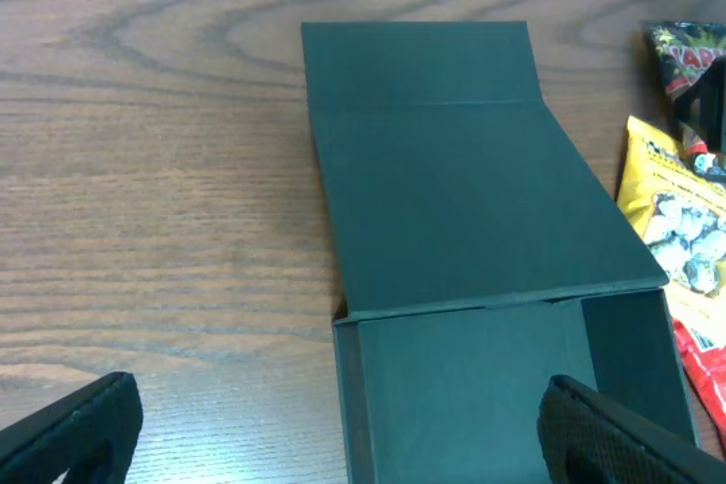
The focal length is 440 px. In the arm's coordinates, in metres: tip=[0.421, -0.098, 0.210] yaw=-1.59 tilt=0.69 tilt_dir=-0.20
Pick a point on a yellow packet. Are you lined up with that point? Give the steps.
Yellow packet: pixel (680, 209)
Where the gripper would land if it went straight down: (288, 357)
Error right in the image ≈ 0.294 m
Error up in the image ≈ 0.113 m
Image right, in the arm's axes = (cos(yaw), sin(yaw)) = (cos(-1.59), sin(-1.59)) = (-0.019, -1.000)
Image up, in the arm's axes = (-sin(yaw), cos(yaw)) = (1.000, -0.019)
Move = error right × image right + error up × image up = 0.294 × (-0.019, -1.000) + 0.113 × (1.000, -0.019) = (0.107, -0.296) m
New position = tip + move = (0.421, -0.098) + (0.107, -0.296) = (0.528, -0.394) m
Distance to move = √(0.107² + (-0.296)²) = 0.315 m
Lined up (within 0.02 m)? 0.315 ≥ 0.02, so no
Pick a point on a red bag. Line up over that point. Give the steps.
Red bag: pixel (723, 369)
Where the gripper would land if it went straight down: (288, 357)
Error right in the image ≈ 0.320 m
Error up in the image ≈ -0.006 m
Image right, in the arm's axes = (cos(yaw), sin(yaw)) = (cos(-1.59), sin(-1.59)) = (-0.019, -1.000)
Image up, in the arm's axes = (-sin(yaw), cos(yaw)) = (1.000, -0.019)
Move = error right × image right + error up × image up = 0.320 × (-0.019, -1.000) + (-0.006) × (1.000, -0.019) = (-0.012, -0.320) m
New position = tip + move = (0.421, -0.098) + (-0.012, -0.320) = (0.409, -0.418) m
Distance to move = √((-0.012)² + (-0.320)²) = 0.320 m
Lined up to begin with (within 0.02 m)? 0.320 ≥ 0.02, so no
